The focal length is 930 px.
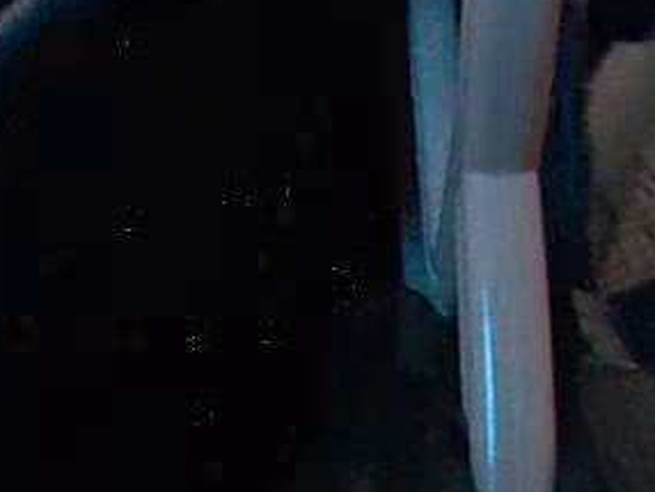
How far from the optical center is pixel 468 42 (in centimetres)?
6.7

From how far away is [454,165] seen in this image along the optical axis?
0.072 m

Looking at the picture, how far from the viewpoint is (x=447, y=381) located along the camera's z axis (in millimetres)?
69

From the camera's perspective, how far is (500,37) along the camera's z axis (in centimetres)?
6.5

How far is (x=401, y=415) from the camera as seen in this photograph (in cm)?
6.6

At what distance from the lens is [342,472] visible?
0.204 feet

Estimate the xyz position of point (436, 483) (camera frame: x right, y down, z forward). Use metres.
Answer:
(0.007, 0.016, 0.061)

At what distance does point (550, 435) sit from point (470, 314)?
0.41 inches

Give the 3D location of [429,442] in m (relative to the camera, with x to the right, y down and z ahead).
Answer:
(0.007, 0.014, 0.064)

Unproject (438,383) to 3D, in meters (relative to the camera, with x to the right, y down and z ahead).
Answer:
(0.008, 0.010, 0.069)

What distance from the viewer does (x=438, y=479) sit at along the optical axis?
0.062m

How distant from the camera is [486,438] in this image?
0.063 meters

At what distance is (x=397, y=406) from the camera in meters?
0.067
